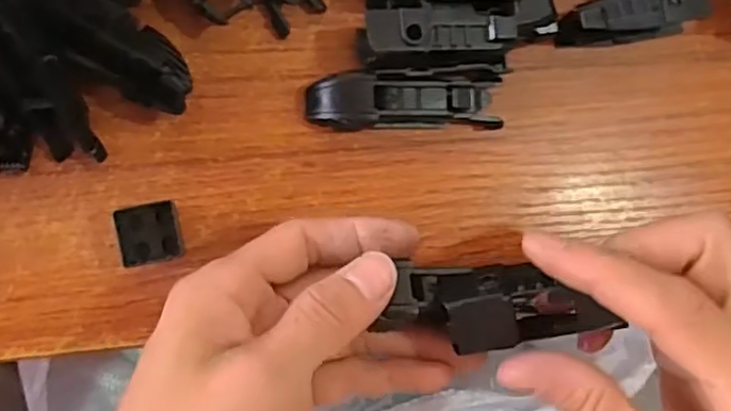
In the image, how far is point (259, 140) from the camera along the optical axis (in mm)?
249

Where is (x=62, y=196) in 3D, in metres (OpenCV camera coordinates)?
(-0.105, -0.003, 0.237)

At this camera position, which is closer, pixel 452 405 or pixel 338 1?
pixel 338 1

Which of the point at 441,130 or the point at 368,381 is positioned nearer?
the point at 368,381

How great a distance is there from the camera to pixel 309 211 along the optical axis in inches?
9.88

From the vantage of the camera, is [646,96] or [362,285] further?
[646,96]

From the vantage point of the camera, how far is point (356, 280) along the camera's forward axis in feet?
0.67

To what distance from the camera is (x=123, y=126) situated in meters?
0.24

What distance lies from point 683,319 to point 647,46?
0.14 meters

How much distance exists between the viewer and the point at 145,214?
236 mm

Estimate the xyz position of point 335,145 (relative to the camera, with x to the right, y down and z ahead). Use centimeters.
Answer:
(-1.1, -2.2, 25.4)

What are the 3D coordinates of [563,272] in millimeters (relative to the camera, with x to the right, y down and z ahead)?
(54, 18, 187)

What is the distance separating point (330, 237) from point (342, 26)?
0.09m

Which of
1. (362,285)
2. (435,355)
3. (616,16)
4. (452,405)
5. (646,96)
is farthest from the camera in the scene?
(452,405)

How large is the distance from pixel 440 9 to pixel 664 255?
0.11m

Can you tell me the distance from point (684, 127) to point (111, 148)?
22.2 cm

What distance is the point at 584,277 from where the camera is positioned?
0.605 feet

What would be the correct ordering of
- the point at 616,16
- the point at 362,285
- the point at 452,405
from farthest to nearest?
the point at 452,405, the point at 616,16, the point at 362,285

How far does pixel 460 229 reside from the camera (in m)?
0.26

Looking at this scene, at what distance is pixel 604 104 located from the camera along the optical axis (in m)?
0.27

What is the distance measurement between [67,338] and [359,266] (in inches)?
4.32

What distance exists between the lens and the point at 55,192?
23.7 cm

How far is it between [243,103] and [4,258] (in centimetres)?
9.7
